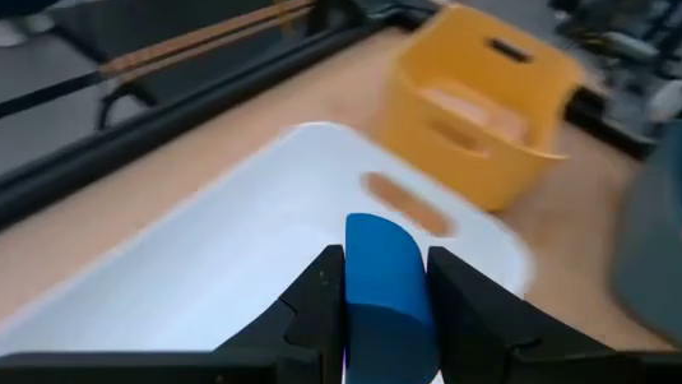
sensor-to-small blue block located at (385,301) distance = 0.080 meters
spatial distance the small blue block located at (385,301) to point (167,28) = 2.083 meters
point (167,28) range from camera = 1.857 meters
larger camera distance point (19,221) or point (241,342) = point (19,221)
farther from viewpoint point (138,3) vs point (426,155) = point (138,3)
